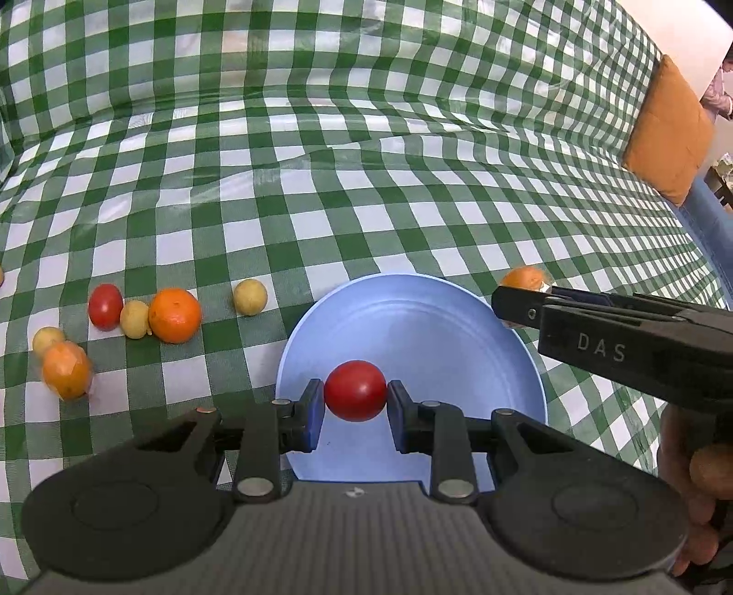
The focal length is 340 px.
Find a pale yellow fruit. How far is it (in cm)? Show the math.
Position in the image: (250, 294)
Endpoints: (250, 278), (250, 315)
Span in pixels = 315 − 278 = 37 px
Real span ≈ 2.7 cm
Depth = focal length × real span ÷ span in pixels = 340 × 2.7 ÷ 37 = 24.8 cm
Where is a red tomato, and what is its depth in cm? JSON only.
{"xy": [105, 300], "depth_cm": 19.5}
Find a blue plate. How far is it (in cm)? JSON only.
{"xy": [429, 333], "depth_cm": 26.6}
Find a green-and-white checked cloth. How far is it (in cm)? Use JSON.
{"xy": [303, 147], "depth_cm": 36.0}
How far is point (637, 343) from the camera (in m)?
0.081
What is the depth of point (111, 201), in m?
0.255
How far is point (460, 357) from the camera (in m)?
0.262
